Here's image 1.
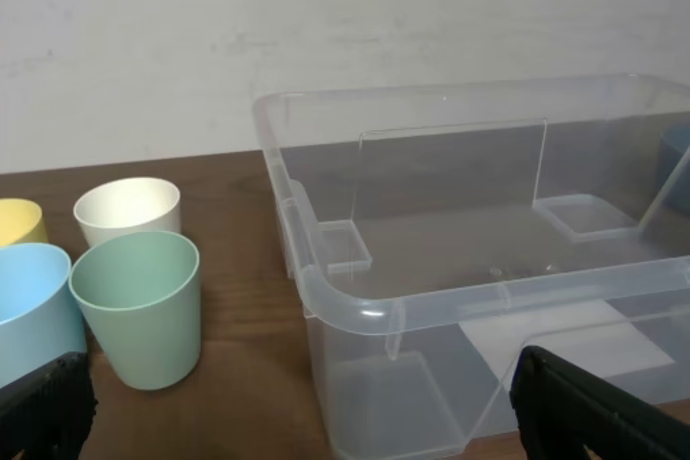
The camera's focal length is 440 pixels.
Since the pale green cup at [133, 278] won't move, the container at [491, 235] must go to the left in the image to meet it.
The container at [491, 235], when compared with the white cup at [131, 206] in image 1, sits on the right.
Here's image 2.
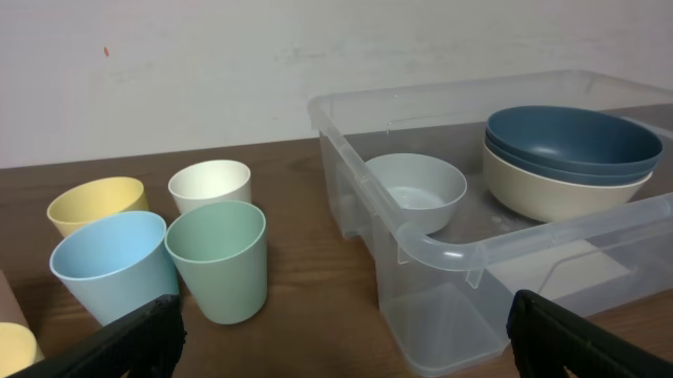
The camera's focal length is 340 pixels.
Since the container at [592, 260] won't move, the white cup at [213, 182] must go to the right in the image to meet it.
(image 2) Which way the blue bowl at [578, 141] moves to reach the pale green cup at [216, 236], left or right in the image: left.
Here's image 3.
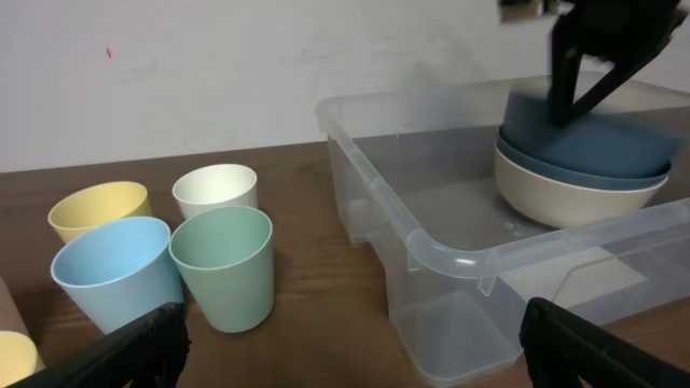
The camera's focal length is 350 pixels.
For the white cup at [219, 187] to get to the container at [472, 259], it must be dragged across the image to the right.
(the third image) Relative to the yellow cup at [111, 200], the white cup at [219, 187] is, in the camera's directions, 9.5 cm right, 1.4 cm up and 2.9 cm forward.
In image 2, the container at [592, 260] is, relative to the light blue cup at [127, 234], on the right.
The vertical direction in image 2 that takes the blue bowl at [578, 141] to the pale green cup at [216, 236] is down.
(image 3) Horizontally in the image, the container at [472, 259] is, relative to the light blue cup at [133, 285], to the right.
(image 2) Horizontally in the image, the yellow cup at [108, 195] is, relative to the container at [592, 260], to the left.
